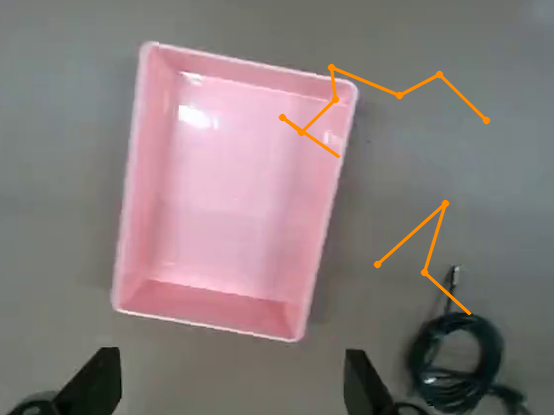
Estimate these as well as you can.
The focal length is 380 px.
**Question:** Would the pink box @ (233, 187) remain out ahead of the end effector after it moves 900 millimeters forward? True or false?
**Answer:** false

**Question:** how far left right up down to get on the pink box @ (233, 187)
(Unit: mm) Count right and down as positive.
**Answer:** -27, -64

